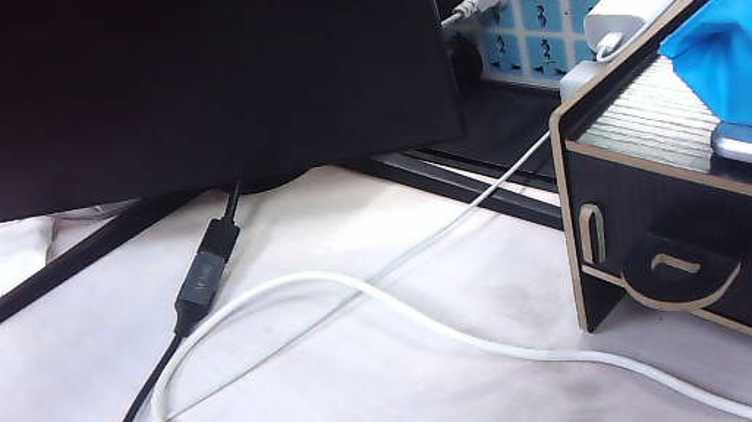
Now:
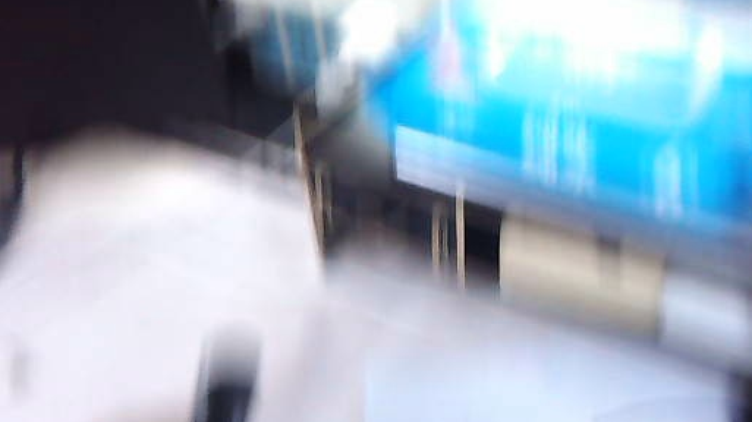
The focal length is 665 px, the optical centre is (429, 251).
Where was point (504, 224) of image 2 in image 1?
out of view
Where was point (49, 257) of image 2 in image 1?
[251, 325]
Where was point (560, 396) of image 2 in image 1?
out of view
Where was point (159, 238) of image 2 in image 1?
[372, 302]
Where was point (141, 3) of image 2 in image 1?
[350, 11]
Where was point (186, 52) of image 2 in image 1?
[405, 68]
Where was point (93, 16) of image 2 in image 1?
[297, 35]
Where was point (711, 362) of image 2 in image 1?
out of view
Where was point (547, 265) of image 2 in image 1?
out of view
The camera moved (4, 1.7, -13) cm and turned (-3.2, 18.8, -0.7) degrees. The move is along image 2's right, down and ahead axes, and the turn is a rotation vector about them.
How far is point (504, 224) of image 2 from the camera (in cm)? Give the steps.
Match in image 1: out of view, so can't triangulate
Depth by eye ≈ 37.1 cm
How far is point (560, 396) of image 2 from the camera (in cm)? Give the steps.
Match in image 1: out of view, so can't triangulate
Depth by eye ≈ 37.7 cm
